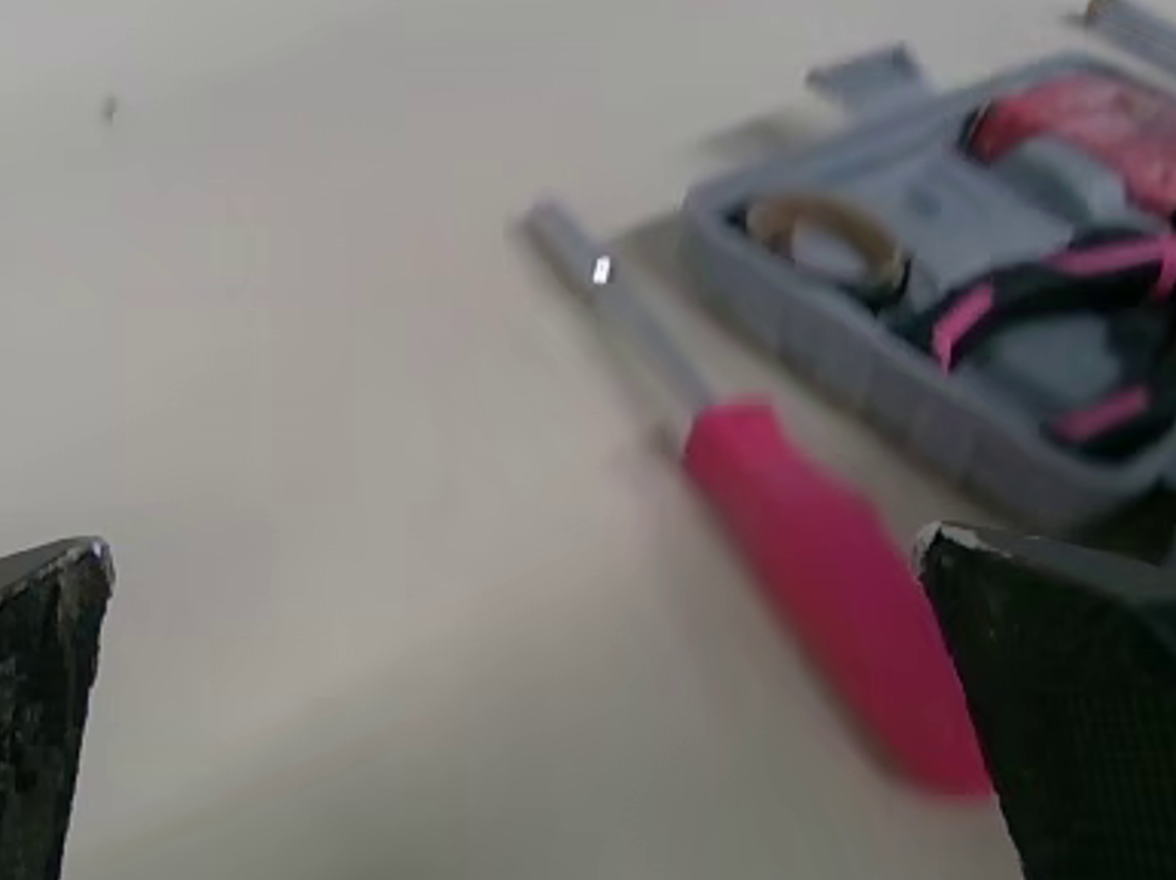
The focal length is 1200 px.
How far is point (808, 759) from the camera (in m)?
0.189
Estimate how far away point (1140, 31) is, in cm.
43.1
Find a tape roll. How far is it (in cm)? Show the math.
Location: (775, 217)
Endpoints: (761, 199), (907, 282)
Size in the image = sqrt((907 - 761)**2 + (282 - 199)**2) = 168 px
Physical size ~ 4.0 cm
Distance = focal length * physical size / size in the image = 1200 * 4.0 / 168 = 28.6 cm
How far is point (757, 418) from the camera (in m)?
0.233
